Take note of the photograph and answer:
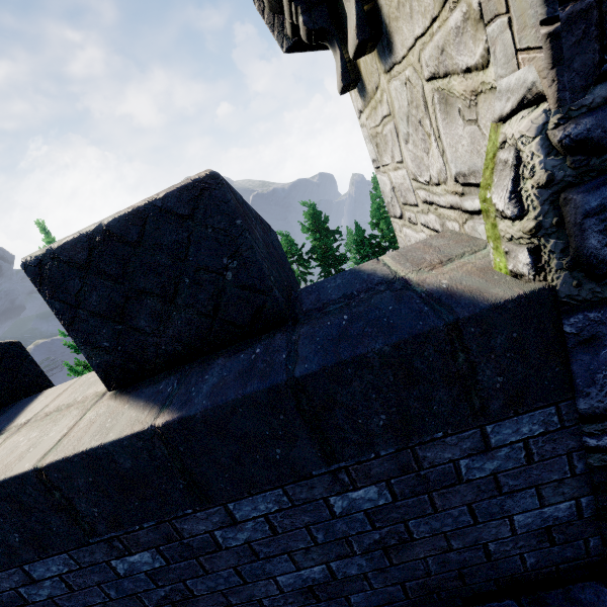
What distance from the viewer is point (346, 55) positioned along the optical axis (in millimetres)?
3078

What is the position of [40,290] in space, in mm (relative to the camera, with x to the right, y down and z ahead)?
(-1608, -78, 1951)

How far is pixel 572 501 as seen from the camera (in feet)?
5.39

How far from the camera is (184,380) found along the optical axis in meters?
1.84

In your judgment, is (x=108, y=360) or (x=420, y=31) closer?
(x=420, y=31)

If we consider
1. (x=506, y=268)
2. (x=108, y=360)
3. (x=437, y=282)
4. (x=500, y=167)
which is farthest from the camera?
(x=108, y=360)

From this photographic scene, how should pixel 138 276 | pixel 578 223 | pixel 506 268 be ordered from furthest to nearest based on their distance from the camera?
pixel 138 276 > pixel 506 268 > pixel 578 223

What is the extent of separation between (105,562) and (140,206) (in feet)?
6.63

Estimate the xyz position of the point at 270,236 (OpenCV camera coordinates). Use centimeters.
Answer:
(-27, -55, 262)

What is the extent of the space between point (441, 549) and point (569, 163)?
1.92 m

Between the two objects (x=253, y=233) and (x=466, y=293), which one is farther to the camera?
(x=253, y=233)

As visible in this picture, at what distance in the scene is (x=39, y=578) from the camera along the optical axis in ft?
6.19

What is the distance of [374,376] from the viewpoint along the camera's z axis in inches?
55.5

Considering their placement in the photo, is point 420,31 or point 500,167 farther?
point 420,31

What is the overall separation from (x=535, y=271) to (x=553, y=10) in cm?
82

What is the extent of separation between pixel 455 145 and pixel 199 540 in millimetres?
2619

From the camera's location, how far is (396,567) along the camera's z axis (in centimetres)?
182

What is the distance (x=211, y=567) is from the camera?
1837 millimetres

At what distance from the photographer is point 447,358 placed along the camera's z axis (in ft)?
4.52

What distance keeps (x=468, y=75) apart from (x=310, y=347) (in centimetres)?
146

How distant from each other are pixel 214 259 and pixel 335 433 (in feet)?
3.76

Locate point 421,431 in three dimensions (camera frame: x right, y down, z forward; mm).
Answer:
(540, 586, 1504)

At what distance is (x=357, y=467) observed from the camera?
5.20 ft
